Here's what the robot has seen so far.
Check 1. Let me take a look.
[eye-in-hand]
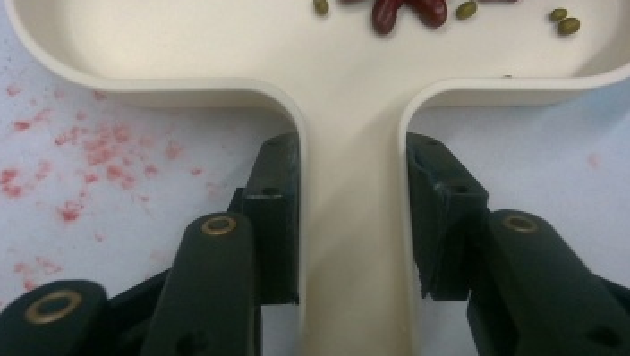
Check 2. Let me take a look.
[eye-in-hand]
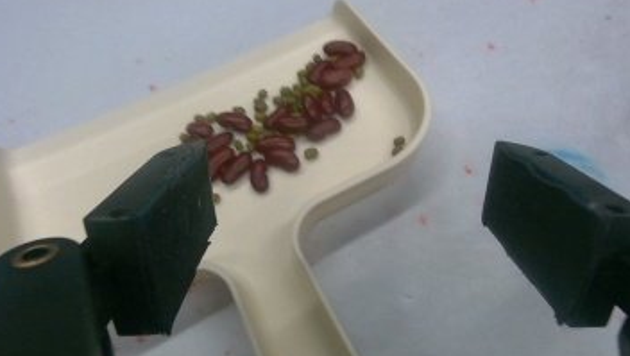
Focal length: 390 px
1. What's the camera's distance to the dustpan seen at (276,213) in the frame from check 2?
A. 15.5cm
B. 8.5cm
A
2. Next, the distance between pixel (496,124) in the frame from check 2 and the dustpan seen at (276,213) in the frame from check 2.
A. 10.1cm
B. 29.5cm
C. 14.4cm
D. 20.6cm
A
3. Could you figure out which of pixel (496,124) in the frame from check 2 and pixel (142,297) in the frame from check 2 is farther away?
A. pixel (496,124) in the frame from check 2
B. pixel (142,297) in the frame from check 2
A
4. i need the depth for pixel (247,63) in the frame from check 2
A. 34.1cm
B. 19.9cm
B
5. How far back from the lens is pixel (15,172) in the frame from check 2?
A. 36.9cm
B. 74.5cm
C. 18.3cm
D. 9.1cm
C
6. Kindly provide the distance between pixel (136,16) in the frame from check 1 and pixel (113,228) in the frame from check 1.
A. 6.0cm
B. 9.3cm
A
